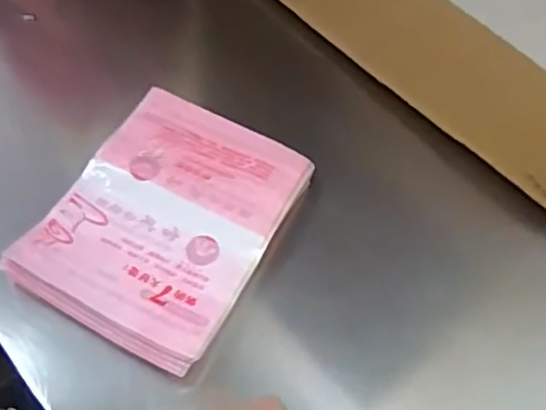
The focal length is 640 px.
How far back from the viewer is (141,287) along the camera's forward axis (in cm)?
36.2

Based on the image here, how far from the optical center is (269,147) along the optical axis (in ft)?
1.391

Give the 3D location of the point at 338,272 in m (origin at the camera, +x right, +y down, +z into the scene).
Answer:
(0.072, 0.075, 0.715)

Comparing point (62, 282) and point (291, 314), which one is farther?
point (291, 314)

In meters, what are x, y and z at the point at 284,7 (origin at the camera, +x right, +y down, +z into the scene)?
(0.009, -0.160, 0.517)

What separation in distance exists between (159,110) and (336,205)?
0.284 metres

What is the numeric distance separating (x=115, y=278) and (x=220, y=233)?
68 mm

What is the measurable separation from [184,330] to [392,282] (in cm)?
40.1

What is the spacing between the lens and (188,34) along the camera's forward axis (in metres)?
0.558

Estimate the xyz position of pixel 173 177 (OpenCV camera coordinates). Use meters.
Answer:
(-0.063, -0.017, 0.402)

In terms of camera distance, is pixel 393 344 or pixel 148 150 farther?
pixel 393 344

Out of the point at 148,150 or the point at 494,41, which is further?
the point at 494,41

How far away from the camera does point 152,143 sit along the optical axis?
0.415 metres

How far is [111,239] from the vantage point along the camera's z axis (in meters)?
0.380

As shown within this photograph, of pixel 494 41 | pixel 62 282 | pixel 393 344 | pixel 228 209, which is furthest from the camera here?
pixel 393 344

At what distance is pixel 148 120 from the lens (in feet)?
1.404

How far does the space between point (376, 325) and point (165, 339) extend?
43.4 centimetres

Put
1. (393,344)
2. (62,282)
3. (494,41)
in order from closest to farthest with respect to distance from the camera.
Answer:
1. (62,282)
2. (494,41)
3. (393,344)

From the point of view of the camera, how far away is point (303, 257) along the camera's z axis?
2.348 feet

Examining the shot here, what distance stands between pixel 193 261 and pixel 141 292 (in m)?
0.037

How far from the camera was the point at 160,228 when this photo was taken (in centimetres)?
38.5

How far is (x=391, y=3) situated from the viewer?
508 mm

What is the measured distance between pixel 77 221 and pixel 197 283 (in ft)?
0.274
